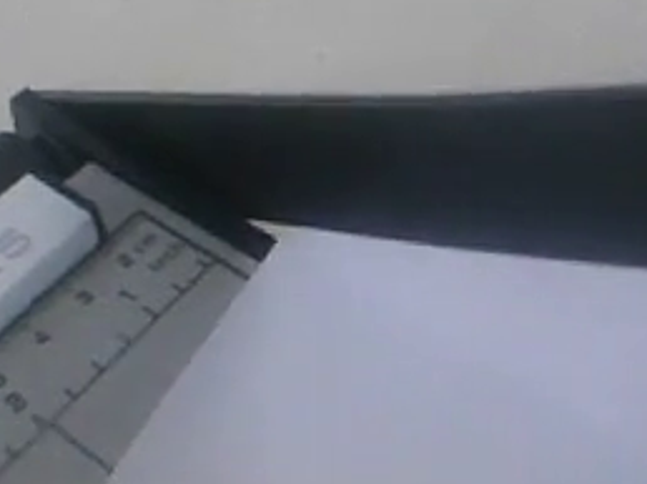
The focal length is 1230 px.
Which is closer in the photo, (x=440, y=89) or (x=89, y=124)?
(x=89, y=124)

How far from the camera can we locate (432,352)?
215mm

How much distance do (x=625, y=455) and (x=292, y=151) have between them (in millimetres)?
73

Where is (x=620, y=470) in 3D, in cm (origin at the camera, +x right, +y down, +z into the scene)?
(4.7, 3.6, 20.1)

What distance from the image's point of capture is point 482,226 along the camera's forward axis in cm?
18.3

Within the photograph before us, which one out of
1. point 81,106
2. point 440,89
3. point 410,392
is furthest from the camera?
point 440,89

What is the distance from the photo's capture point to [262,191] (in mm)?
223

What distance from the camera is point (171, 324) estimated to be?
21.8 cm

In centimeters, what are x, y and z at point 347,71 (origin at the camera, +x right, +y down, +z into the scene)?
(0.6, -4.3, 31.2)

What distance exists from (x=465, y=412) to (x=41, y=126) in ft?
0.349

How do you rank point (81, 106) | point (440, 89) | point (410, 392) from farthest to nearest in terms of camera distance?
point (440, 89), point (81, 106), point (410, 392)

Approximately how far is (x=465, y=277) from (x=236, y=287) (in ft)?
0.136

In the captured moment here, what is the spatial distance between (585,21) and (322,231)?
0.397 feet

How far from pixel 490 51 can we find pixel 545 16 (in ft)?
0.064

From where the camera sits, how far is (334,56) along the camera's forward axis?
317mm

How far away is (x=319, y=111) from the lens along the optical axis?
0.201 meters

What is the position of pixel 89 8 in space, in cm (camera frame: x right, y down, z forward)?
(-6.6, -6.6, 34.1)

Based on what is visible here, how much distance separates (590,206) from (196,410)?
0.253ft

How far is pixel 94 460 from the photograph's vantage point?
202mm

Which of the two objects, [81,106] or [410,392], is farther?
[81,106]

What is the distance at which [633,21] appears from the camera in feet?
1.031

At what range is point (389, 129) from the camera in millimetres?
190
